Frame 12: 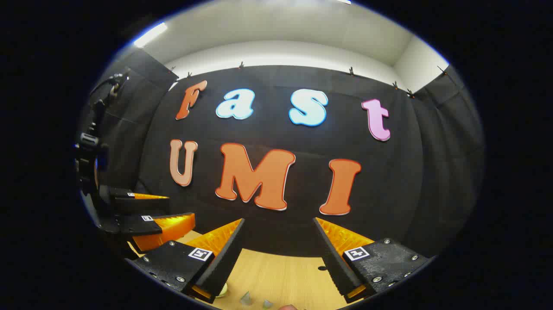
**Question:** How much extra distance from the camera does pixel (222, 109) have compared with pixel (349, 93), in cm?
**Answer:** 9.6

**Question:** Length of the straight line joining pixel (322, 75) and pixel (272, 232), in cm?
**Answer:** 85.1

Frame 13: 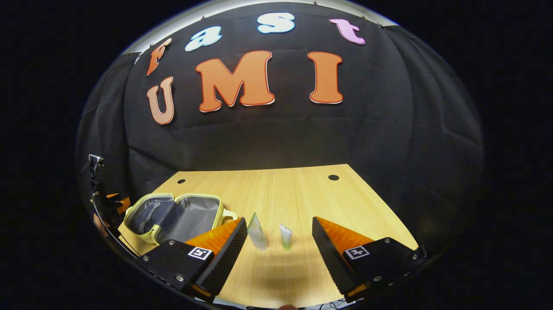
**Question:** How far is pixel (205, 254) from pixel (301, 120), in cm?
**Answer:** 60.7

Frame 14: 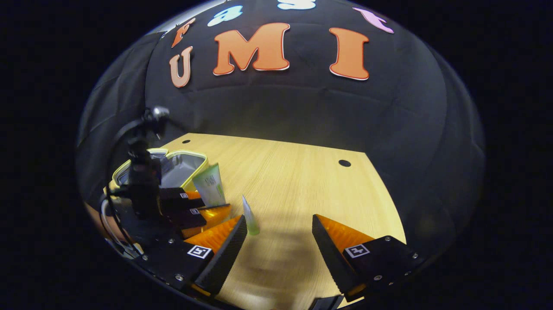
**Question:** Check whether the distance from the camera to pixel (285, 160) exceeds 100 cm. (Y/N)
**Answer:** N.

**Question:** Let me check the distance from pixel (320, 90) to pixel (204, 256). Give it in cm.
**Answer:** 59.8

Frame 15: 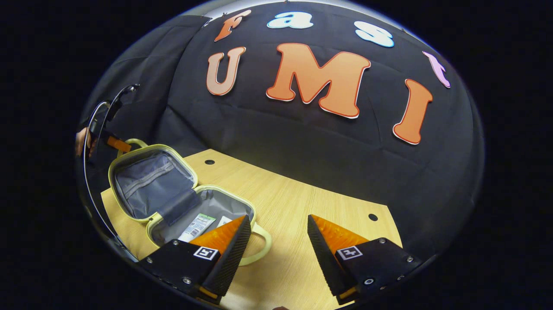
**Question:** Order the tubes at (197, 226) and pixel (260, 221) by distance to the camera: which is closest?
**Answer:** tubes at (197, 226)

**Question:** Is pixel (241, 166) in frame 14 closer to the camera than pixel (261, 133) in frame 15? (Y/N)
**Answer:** Y.

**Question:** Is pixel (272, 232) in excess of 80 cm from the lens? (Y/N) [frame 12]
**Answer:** N.

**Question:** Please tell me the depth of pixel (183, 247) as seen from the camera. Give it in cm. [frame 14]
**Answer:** 6.6

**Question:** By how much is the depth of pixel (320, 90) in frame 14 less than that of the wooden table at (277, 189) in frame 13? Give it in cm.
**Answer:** 14.6

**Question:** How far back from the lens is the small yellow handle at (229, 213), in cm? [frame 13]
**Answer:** 40.3

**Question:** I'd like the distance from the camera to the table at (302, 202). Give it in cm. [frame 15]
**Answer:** 51.9

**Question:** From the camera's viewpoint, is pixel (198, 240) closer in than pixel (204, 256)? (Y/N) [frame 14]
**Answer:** N.

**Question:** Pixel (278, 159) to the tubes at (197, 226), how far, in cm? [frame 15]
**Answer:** 47.4

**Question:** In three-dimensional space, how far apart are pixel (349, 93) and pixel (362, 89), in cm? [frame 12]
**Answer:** 9.5

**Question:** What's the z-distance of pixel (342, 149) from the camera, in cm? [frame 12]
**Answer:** 50.2

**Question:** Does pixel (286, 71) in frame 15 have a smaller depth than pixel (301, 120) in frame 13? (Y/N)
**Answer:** Y.

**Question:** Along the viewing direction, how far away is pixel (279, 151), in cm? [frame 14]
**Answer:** 60.6

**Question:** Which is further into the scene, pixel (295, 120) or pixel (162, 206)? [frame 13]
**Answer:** pixel (295, 120)

